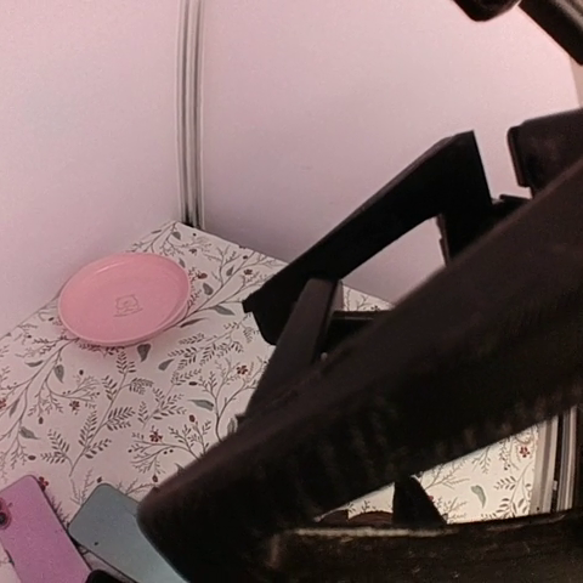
Q1. How far forward must the end effector still travel before its fingertips draw level with the pink phone at 44,555, in centimetres?
A1. 6.2 centimetres

Q2. How far back from the lens is the matte teal phone at 103,525, in centimetres?
A2. 29.9 centimetres

Q3. In the camera's picture, would you move the gripper up or down to point at the pink phone at 44,555?
A3. Down

Q4. For the fingers to point straight at the matte teal phone at 103,525, how much horizontal and vertical travel is needed, in centimetres?
A4. Left 22.2 centimetres, then down 24.3 centimetres

Q5. Relative to the hand, does the pink phone at 44,555 fall on the left or right?
A5. Left

